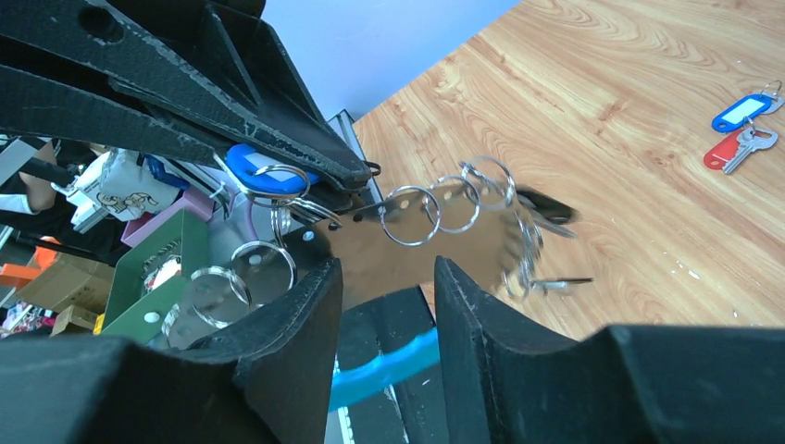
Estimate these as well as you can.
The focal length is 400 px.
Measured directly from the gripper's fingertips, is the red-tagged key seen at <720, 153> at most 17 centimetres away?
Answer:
no
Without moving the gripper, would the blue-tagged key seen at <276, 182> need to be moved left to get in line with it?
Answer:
no
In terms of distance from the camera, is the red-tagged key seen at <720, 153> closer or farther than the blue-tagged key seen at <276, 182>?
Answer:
farther
